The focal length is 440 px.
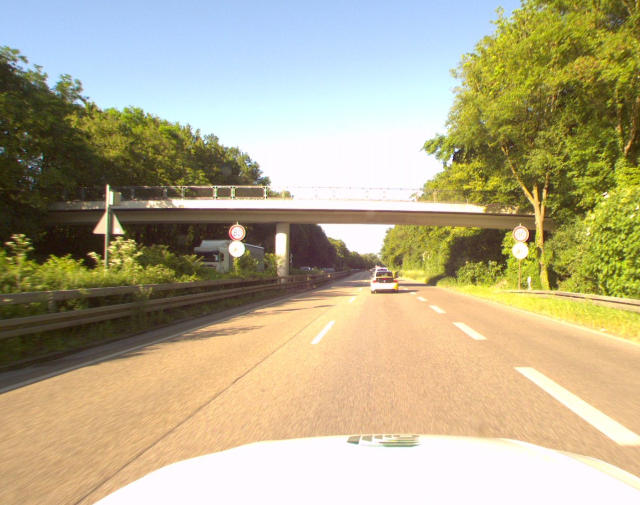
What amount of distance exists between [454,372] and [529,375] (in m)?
1.06

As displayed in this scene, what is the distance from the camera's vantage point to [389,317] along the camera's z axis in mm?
14260

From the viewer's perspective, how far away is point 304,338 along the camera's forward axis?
10.2m

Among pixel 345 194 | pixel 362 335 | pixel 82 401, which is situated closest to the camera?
pixel 82 401

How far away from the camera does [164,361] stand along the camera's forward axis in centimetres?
816

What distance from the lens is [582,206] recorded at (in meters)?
20.5

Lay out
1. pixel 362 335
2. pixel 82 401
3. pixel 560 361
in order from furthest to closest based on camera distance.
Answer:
pixel 362 335 > pixel 560 361 > pixel 82 401

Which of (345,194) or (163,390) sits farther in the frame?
(345,194)

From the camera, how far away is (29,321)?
28.1 ft

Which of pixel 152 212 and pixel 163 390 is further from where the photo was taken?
pixel 152 212

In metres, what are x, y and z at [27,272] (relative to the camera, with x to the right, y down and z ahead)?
(-6.18, 0.45, 10.44)

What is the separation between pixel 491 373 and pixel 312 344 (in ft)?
13.4

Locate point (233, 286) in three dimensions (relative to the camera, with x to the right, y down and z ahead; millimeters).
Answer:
(-3765, 1570, 20781)

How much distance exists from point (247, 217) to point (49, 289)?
2401 cm

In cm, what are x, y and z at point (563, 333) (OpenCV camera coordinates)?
(584, 191, 980)

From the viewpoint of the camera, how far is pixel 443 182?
50066 mm

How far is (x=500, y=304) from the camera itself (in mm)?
18197

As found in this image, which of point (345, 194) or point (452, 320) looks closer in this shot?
point (452, 320)

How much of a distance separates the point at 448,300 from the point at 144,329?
1422 cm

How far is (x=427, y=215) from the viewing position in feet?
104

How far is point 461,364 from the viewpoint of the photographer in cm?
687

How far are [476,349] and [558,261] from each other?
550 inches

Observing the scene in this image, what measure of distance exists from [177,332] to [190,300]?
3.58m
